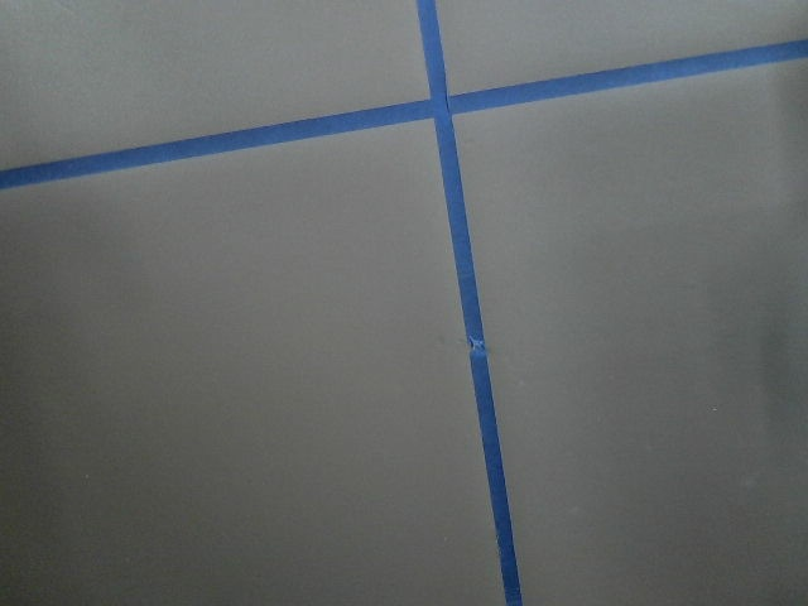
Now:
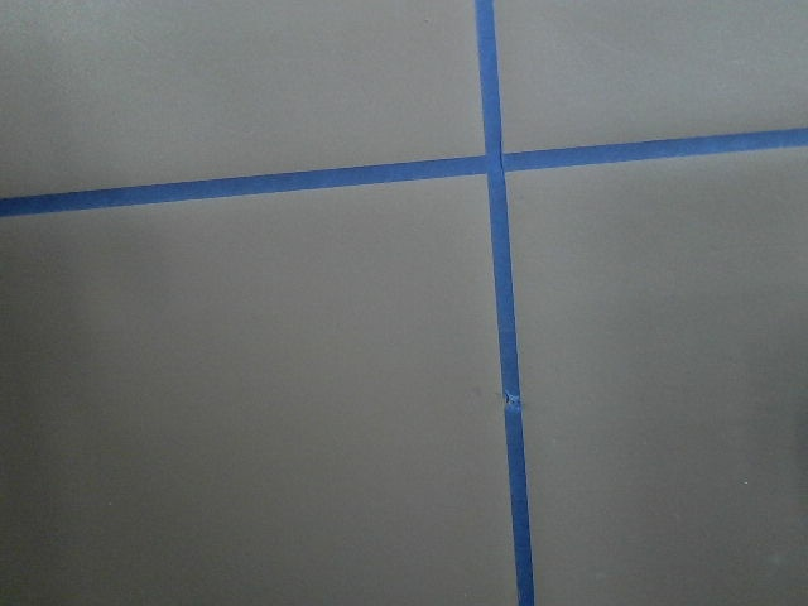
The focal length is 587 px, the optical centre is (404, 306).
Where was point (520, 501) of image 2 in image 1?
[492, 444]
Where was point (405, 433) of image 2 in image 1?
[373, 386]
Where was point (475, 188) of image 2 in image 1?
[423, 134]
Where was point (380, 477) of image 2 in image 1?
[352, 431]
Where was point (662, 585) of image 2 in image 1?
[637, 515]
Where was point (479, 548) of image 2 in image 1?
[455, 493]
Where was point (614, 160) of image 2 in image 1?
[562, 95]
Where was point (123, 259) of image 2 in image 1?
[73, 233]
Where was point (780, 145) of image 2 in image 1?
[730, 66]
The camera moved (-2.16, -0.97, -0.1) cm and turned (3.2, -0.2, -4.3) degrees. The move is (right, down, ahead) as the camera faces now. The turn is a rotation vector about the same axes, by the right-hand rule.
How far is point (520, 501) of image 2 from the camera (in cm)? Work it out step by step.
In image 1: (492, 444)
Lens distortion: small
Without the rotation = (492, 444) rotated by (-3.2, 0.2, 4.3) degrees = (483, 486)
Shift in x = 483 − 520 = -37 px
Pixels from centre = 483 − 404 = 79 px
Depth = (focal length × move right − pixels from centre × move ahead) / shift = (587 × (-2.16) − 79 × (-0.1)) / (-37) = (-1267.92 − (-7.9)) / (-37) = -1260.02 / (-37) = 34.1 cm
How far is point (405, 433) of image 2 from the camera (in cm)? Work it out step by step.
In image 1: (373, 386)
Lens distortion: small
Without the rotation = (373, 386) rotated by (-3.2, 0.2, 4.3) degrees = (368, 417)
Shift in x = 368 − 405 = -37 px
Pixels from centre = 368 − 404 = -36 px
Depth = (focal length × move right − pixels from centre × move ahead) / shift = (587 × (-2.16) − (-36) × (-0.1)) / (-37) = (-1267.92 − 3.6) / (-37) = -1271.52 / (-37) = 34.4 cm
